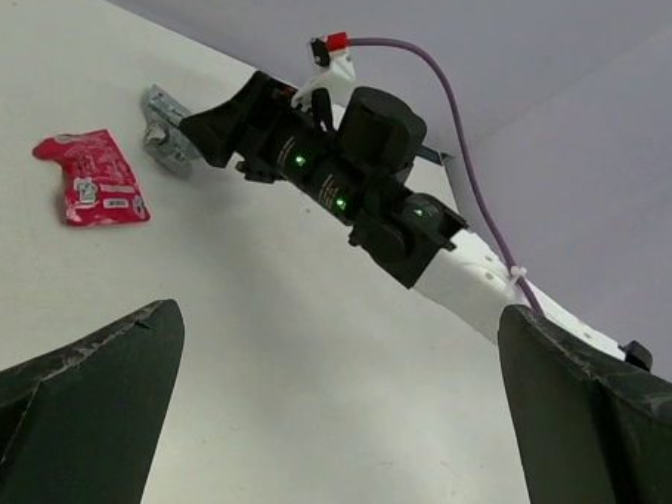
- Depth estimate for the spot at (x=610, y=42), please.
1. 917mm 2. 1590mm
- 1
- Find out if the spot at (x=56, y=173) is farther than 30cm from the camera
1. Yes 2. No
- 1
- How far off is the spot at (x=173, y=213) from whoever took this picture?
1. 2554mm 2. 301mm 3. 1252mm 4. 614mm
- 4
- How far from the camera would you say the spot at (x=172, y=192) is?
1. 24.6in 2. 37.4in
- 1
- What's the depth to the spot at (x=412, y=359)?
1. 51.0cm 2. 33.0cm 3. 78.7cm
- 3
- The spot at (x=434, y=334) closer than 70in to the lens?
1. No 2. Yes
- 2
